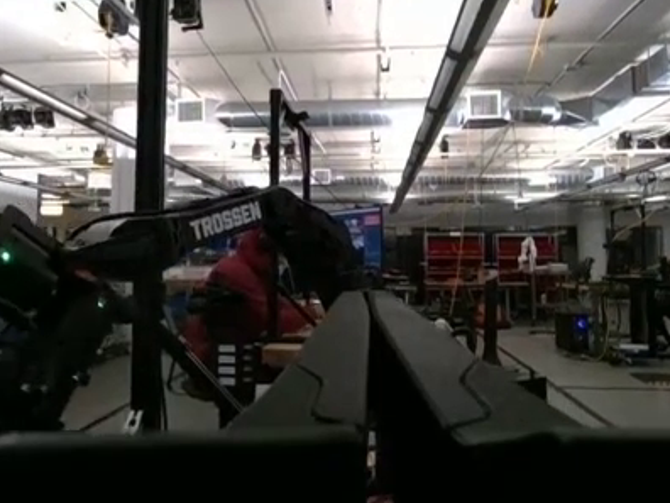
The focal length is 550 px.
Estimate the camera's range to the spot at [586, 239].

557.1 cm

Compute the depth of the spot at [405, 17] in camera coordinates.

367.7 cm

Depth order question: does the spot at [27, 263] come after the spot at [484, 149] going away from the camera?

no

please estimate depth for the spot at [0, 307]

39.7 cm

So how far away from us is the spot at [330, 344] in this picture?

8.1 cm

